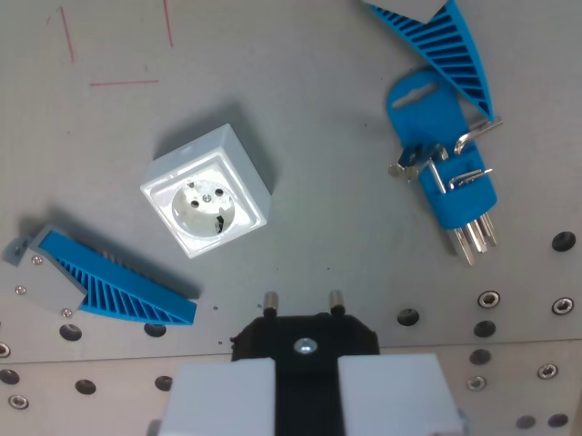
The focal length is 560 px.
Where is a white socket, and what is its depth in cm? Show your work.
Position in the image: (205, 188)
Edges: (182, 146), (230, 240)
Apparent size = √((230 - 182)² + (240 - 146)²) = 106 px
True size ≈ 7.3 cm
Distance = focal length × true size / apparent size = 560 × 7.3 / 106 = 38.6 cm
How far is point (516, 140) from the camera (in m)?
0.387
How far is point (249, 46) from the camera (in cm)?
35.7
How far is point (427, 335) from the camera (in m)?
0.471
